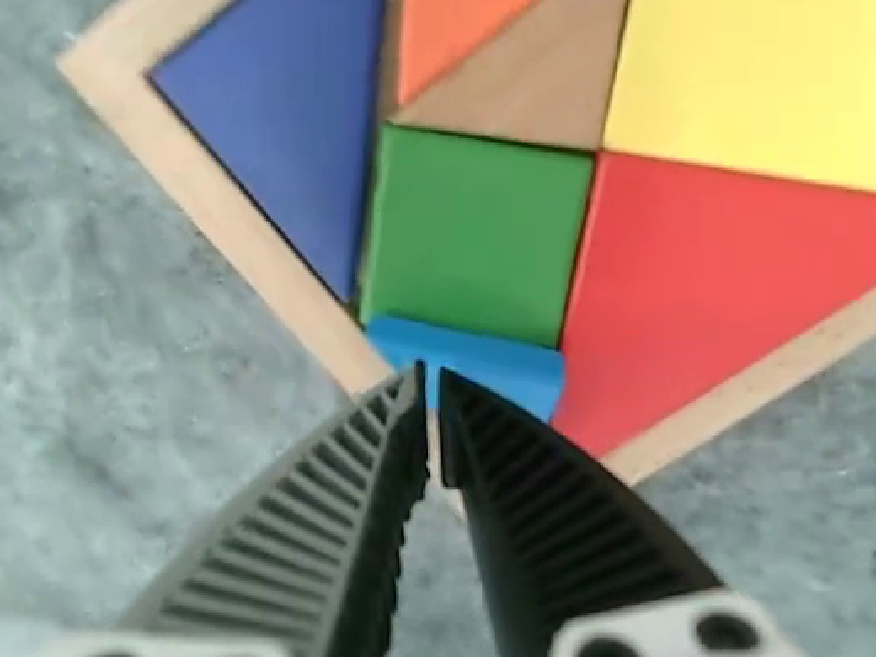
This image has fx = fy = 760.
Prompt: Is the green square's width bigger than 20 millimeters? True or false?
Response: true

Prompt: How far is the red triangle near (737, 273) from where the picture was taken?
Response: approx. 134 millimeters

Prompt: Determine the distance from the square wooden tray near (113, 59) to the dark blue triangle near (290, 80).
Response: approx. 28 millimeters

